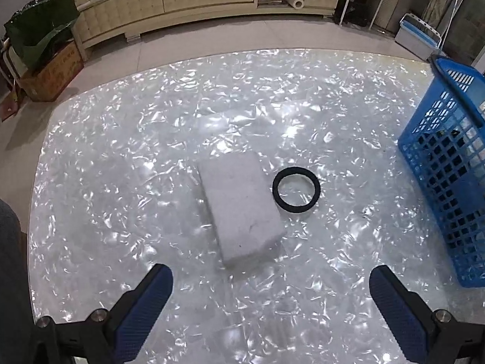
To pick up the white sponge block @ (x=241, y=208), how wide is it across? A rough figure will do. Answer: about 5 centimetres
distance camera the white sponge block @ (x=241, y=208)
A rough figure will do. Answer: about 19 centimetres
